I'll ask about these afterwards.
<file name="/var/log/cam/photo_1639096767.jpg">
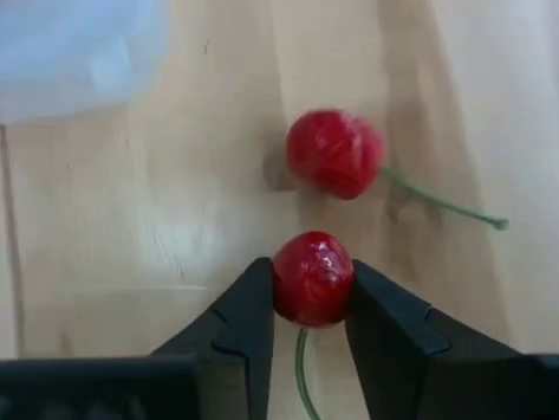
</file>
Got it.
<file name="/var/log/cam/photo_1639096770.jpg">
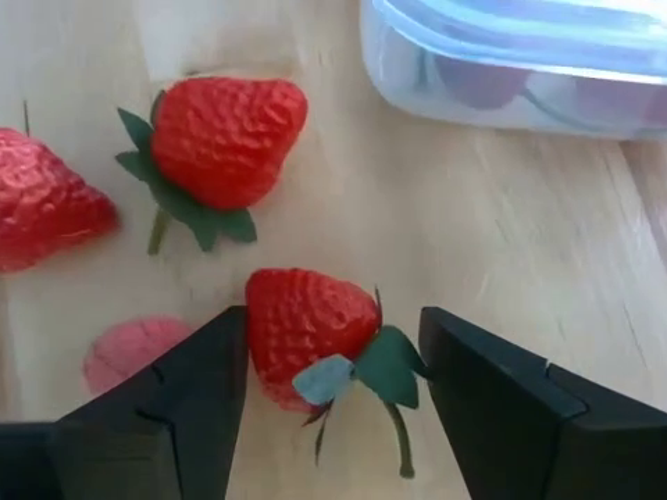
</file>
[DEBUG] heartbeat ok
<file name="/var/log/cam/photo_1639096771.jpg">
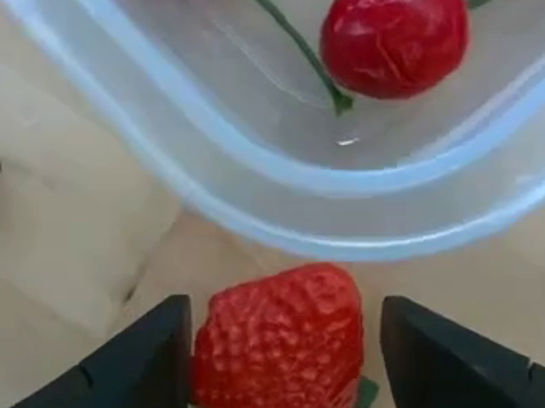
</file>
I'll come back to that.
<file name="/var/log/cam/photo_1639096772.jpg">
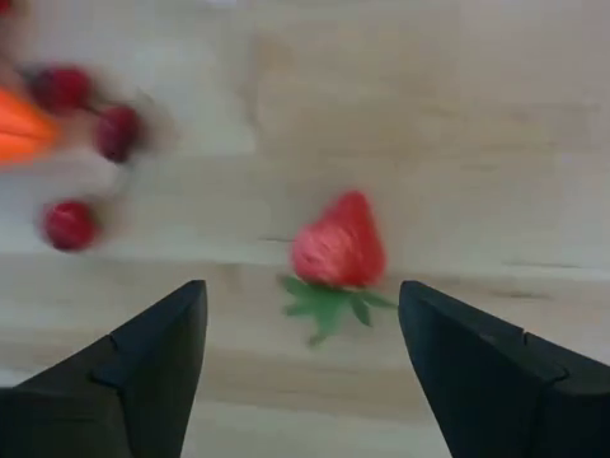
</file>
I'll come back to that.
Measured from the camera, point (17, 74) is 17.1 cm away.
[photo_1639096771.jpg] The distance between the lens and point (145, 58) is 12.4 cm.
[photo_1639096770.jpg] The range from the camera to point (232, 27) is 13.1 cm.
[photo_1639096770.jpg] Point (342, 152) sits 12.9 cm from the camera.
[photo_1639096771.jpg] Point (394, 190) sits 11.6 cm from the camera.
